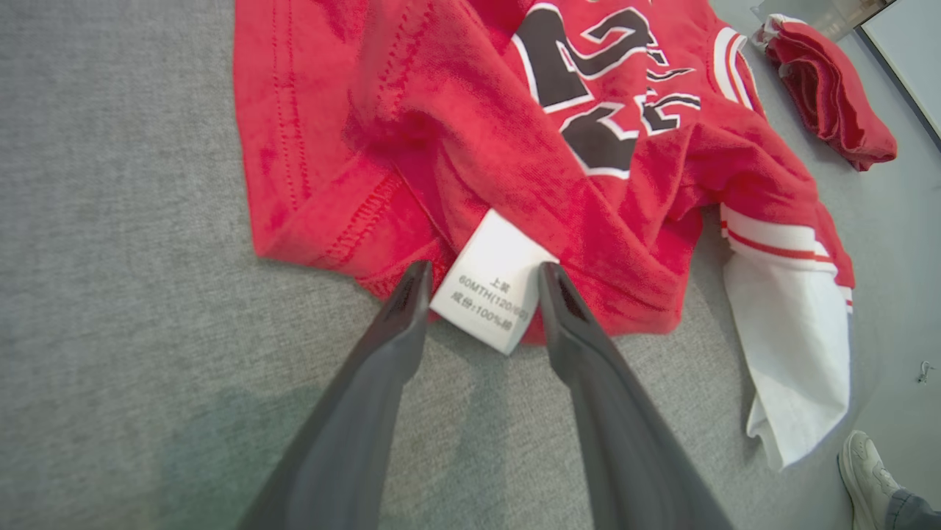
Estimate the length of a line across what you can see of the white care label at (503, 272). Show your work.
Real size ≈ 3.3 cm
Opposite edges: (467, 333), (526, 236)
Size in the image = √((526 - 467)² + (333 - 236)²) = 114 px
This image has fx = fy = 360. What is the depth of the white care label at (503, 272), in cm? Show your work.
Distance = focal length × real size / size in the image = 360 × 3.3 / 114 = 10.4 cm
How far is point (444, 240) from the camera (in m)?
0.12
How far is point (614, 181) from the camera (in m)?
0.12
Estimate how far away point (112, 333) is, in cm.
8.2
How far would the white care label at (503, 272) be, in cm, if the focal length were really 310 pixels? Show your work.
Distance = focal length × real size / size in the image = 310 × 3.3 / 114 = 9.0 cm
